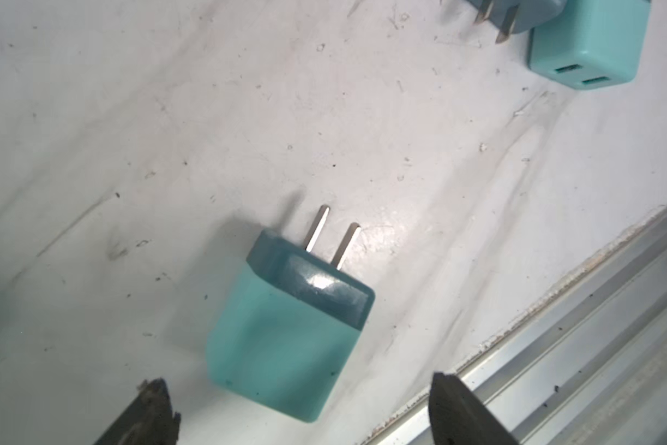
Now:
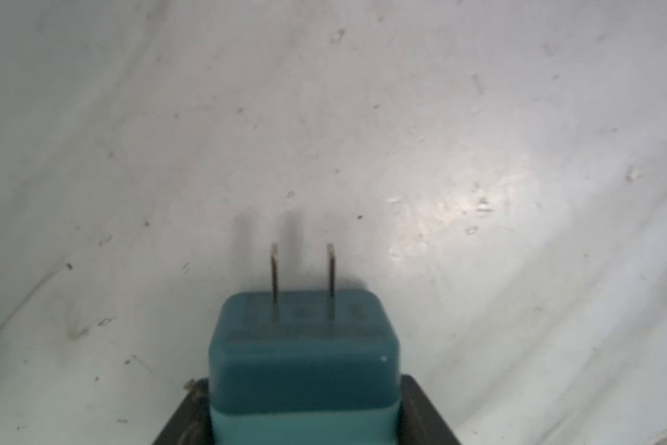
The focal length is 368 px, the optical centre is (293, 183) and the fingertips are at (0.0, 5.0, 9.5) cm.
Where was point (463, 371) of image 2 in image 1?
[400, 279]
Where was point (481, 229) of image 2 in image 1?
[406, 177]
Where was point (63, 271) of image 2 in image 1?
[111, 199]
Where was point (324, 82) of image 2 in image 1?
[312, 74]
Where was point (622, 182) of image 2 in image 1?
[477, 151]
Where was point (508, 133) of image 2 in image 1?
[417, 117]
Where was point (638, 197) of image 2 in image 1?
[486, 161]
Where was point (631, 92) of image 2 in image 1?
[477, 99]
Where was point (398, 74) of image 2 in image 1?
[356, 75]
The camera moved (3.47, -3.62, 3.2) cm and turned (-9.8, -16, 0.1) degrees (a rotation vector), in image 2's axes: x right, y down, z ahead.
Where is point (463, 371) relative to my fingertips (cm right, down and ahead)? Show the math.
Match in image 1: (400, 279)
Lens distortion: small
Corrected for the turn = (400, 279) rotated by (9.8, 16, -0.1) degrees = (519, 221)
Disparity in y = 221 - 371 = -150 px
Pixels from centre = 221 - 183 = 38 px
Depth = (focal length * move down - pixels from centre * move ahead) / disparity = (368 * (-3.62) - 38 * 3.2) / (-150) = (-1332.16 - 121.6) / (-150) = -1453.76 / (-150) = 9.7 cm
Right of the camera ≈ 4.5 cm
Down from the camera ≈ 4.6 cm
Offset = (right, down, depth) - fingertips = (4.5, 4.6, 9.7) - (0.0, 5.0, 9.5) = (4.5, -0.4, 0.2) cm
Between the fingers? maybe
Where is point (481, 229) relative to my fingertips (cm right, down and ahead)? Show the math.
Match in image 1: (406, 177)
Lens distortion: small
Corrected for the turn = (406, 177) rotated by (9.8, 16, -0.1) degrees = (536, 107)
Disparity in y = 107 - 229 = -122 px
Pixels from centre = 107 - 183 = -76 px
Depth = (focal length * move down - pixels from centre * move ahead) / disparity = (368 * (-3.62) - (-76) * 3.2) / (-122) = (-1332.16 - (-243.2)) / (-122) = -1088.96 / (-122) = 8.9 cm
Right of the camera = (x - centre x) * depth / focal length = (481 - 293) * 8.9 / 368 = 4.5 cm
Down from the camera = (y - centre y) * depth / focal length = (229 - 183) * 8.9 / 368 = 1.1 cm
Offset = (right, down, depth) - fingertips = (4.5, 1.1, 8.9) - (0.0, 5.0, 9.5) = (4.5, -3.9, -0.6) cm
Between the fingers? no
